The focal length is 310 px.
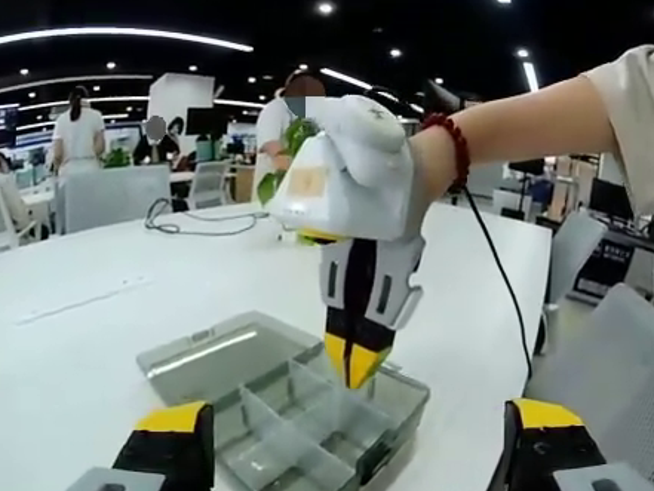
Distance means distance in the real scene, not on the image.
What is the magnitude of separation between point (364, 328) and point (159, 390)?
187 mm

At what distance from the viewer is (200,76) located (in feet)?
15.889

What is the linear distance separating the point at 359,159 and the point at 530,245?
1.097 meters

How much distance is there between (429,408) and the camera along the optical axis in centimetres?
25.6

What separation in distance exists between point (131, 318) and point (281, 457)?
12.13 inches

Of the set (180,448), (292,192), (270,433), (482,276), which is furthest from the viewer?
(482,276)

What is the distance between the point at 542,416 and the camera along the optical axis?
0.076 m

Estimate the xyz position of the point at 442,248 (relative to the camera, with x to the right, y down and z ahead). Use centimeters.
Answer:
(31.5, 0.5, 81.4)

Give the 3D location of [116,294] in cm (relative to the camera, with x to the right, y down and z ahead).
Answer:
(-36.0, 7.4, 43.9)

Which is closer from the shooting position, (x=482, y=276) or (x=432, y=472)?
(x=432, y=472)

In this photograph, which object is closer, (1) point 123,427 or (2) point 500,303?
(1) point 123,427

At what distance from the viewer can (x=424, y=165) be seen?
0.591 ft

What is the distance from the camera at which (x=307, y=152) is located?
0.154 m

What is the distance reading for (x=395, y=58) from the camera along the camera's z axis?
4417 mm

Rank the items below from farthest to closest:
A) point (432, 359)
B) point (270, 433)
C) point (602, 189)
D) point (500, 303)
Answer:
point (602, 189) → point (500, 303) → point (432, 359) → point (270, 433)

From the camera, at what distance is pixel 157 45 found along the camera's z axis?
371.0 centimetres

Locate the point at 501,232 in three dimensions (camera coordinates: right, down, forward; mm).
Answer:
(711, -65, 1136)

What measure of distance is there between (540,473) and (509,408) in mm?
41

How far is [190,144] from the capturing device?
4.084 metres

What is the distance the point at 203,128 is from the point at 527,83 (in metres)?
5.118

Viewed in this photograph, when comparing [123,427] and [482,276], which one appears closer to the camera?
[123,427]

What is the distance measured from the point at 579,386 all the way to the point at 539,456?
0.223 m

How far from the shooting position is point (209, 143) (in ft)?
11.797
